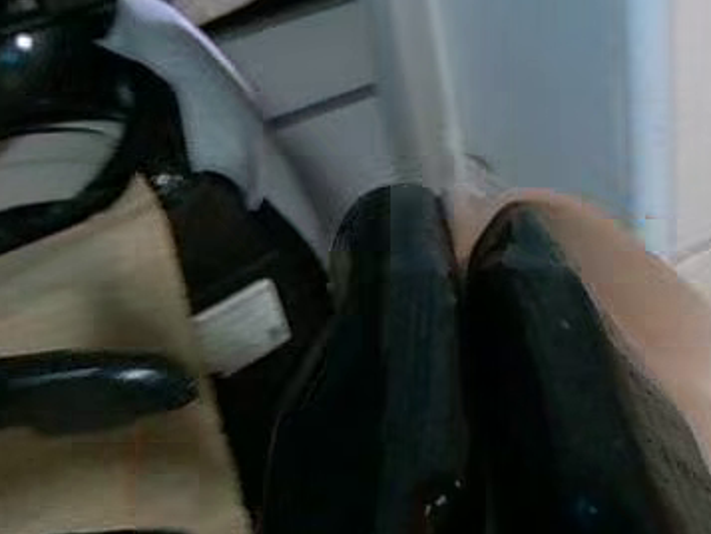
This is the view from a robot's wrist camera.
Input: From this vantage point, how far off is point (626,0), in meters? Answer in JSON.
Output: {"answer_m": 0.224}
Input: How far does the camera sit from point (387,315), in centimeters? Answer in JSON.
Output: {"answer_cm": 6.9}
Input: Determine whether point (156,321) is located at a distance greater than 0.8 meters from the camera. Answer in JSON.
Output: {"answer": false}
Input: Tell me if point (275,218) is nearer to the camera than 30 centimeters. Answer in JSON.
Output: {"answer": false}
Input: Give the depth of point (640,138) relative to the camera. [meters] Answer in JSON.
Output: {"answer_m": 0.249}
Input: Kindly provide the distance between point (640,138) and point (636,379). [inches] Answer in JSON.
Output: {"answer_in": 7.9}
